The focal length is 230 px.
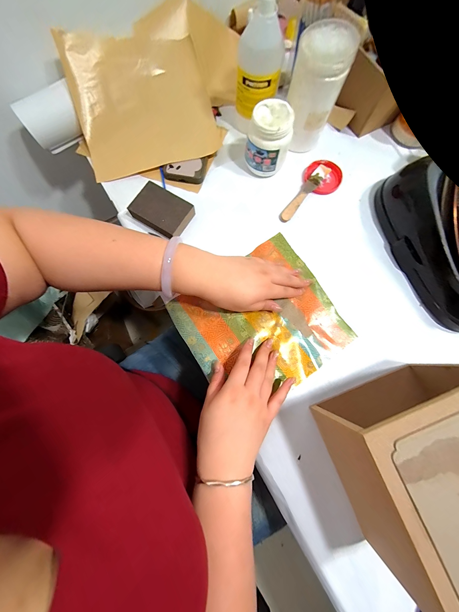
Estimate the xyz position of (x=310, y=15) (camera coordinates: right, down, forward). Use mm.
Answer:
(127, -455, 356)

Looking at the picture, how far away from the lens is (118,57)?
15.41 inches

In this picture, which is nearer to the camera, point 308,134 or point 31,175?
point 308,134

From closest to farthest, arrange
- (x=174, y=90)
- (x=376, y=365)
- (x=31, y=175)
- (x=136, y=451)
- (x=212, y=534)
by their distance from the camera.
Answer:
(x=136, y=451)
(x=212, y=534)
(x=376, y=365)
(x=174, y=90)
(x=31, y=175)

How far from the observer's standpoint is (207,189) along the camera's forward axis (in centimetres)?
43.7

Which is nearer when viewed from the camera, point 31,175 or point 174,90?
point 174,90

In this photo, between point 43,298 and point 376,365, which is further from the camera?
point 43,298

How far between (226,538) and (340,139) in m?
0.671

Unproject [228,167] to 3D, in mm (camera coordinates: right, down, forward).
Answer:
(-1, -274, 448)

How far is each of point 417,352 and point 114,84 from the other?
706 mm

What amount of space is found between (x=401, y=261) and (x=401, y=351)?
0.503 ft

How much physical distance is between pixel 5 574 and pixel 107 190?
0.499 metres

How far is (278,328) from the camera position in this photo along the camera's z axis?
373mm

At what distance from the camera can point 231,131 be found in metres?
0.477

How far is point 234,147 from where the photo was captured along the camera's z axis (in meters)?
0.463

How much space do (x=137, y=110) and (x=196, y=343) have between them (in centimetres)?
39.9

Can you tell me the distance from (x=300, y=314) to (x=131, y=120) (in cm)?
43.4

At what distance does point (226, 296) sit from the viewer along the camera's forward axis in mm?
313

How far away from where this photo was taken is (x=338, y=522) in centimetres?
31.2

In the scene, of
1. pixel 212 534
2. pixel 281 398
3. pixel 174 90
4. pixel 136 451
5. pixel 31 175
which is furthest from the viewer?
pixel 31 175

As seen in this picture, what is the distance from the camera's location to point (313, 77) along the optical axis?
13.84 inches

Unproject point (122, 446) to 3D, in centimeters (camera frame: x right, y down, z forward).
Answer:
(-8.6, 11.3, 18.2)

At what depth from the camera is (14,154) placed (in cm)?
46.5
